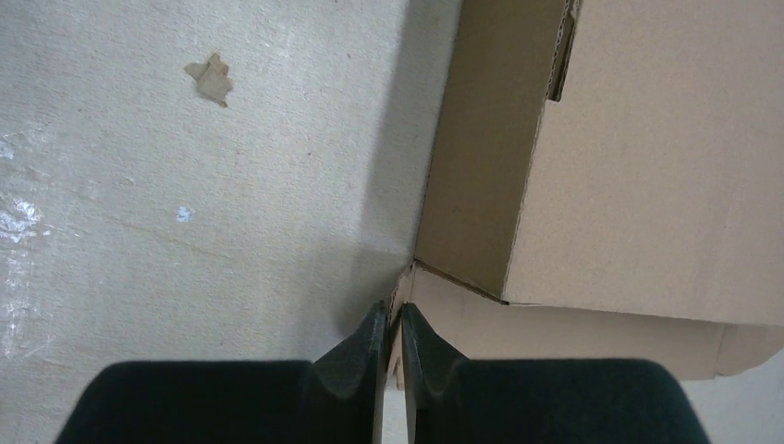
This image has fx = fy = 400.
Compared with the fingertips, the box at (603,212) sits off to the side by 6.9 cm to the right.
The remaining forward travel before the fingers are even with the box at (603,212) is 1.1 cm.
